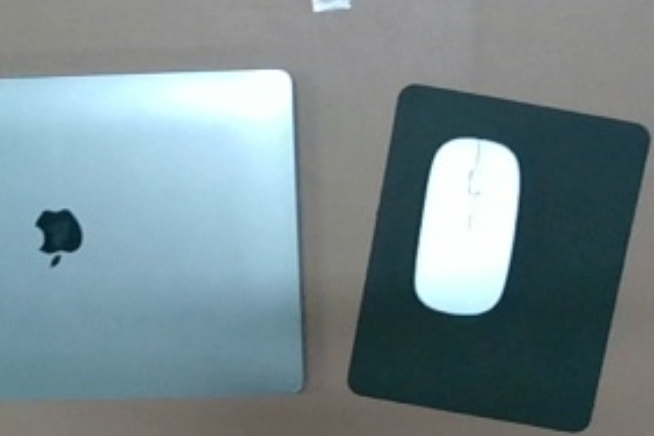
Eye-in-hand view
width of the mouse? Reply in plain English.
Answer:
5.8 cm
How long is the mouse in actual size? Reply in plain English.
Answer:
Probably 11.4 cm.
